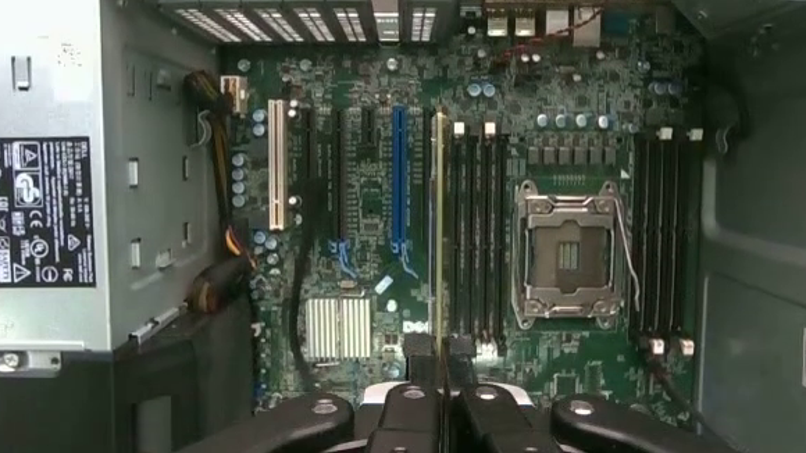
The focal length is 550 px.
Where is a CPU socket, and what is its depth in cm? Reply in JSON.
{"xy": [563, 234], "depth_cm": 37.3}
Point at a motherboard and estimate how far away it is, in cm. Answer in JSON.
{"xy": [485, 171], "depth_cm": 37.2}
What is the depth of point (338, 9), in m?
0.279
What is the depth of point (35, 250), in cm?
23.2
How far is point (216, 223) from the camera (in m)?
0.365
